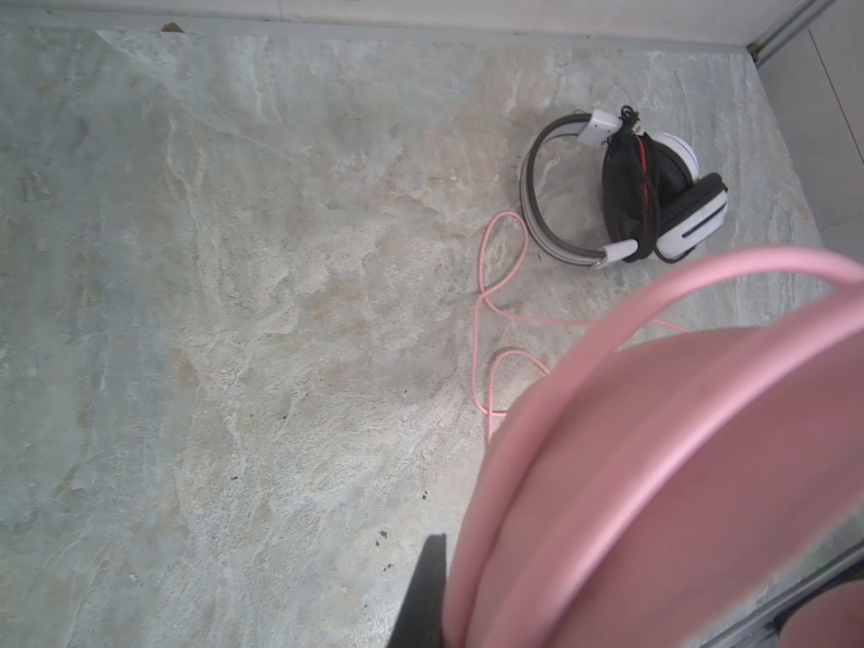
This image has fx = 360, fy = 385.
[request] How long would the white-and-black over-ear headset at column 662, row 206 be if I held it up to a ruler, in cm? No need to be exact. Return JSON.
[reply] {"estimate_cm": 21}
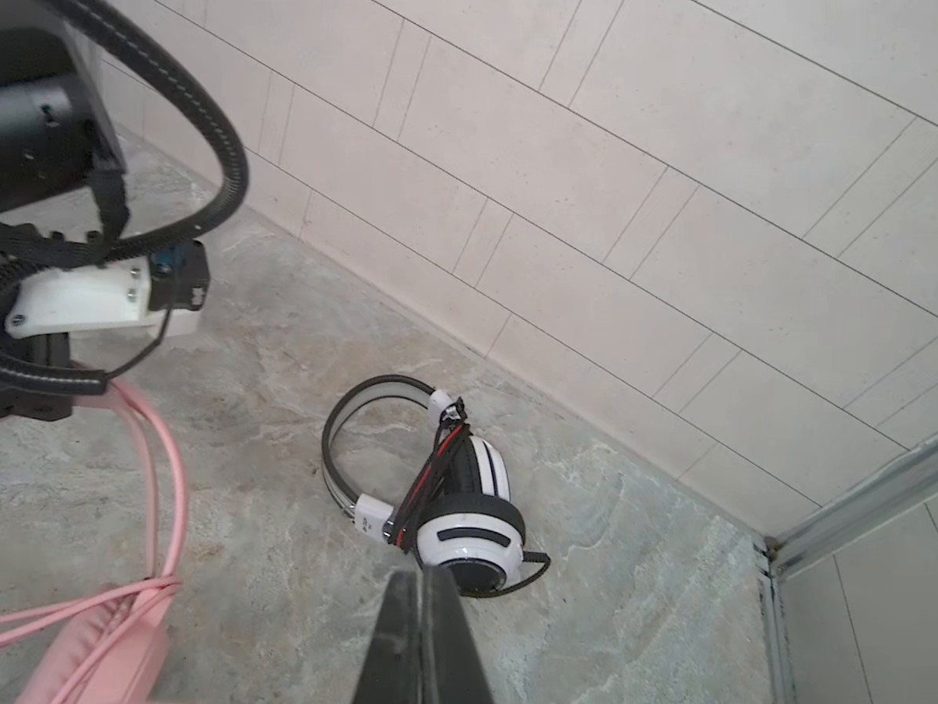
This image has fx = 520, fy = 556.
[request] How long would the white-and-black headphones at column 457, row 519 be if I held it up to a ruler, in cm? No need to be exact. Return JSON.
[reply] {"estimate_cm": 25}
